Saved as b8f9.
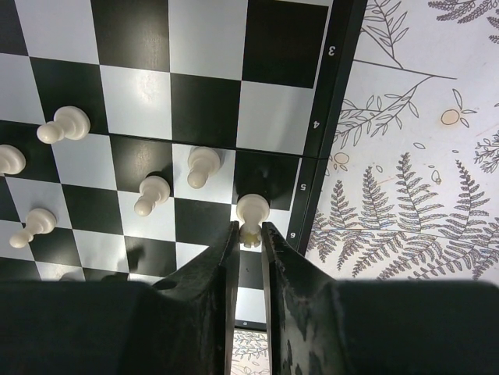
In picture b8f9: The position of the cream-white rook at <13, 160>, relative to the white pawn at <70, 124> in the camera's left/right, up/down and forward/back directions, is 4 cm left, 1 cm down and 2 cm forward.
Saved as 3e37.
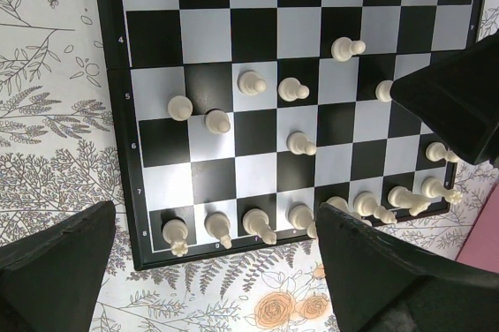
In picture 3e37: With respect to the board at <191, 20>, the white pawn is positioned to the right in the frame.
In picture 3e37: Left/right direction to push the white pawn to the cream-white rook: left.
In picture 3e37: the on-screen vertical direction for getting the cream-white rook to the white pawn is up
